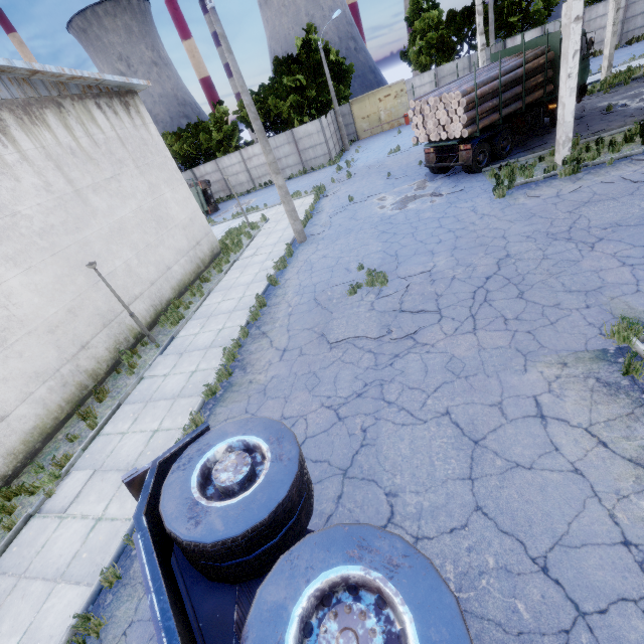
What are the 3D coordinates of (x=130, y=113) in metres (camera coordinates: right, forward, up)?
(-8.22, 13.80, 8.95)

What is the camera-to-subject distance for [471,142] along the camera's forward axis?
1423cm

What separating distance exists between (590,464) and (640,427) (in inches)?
37.7

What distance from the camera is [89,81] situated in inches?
466

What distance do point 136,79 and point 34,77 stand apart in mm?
4372

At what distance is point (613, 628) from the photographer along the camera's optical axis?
3.19 meters

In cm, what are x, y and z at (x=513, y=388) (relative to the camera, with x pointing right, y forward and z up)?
(334, 561, -117)

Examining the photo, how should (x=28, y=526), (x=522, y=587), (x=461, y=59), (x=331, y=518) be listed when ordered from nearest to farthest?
(x=522, y=587), (x=331, y=518), (x=28, y=526), (x=461, y=59)

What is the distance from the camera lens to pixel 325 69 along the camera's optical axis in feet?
96.4

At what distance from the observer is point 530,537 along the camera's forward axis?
3.95 meters

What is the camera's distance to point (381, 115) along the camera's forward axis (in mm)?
34531

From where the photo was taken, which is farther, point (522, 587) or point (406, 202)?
point (406, 202)

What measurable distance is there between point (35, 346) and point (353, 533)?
427 inches

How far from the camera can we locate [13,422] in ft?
27.4

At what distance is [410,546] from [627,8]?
149 ft

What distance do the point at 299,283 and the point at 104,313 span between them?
6857 millimetres

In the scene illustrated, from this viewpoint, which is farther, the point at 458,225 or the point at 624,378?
the point at 458,225

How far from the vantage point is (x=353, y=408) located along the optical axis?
6438 mm

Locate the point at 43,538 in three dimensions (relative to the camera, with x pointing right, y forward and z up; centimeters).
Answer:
(-553, 640, -431)

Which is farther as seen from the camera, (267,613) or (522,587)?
(522,587)

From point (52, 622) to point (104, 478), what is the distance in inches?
99.3

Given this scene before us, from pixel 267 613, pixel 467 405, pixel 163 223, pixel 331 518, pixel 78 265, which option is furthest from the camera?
pixel 163 223

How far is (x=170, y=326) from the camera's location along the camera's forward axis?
1235cm
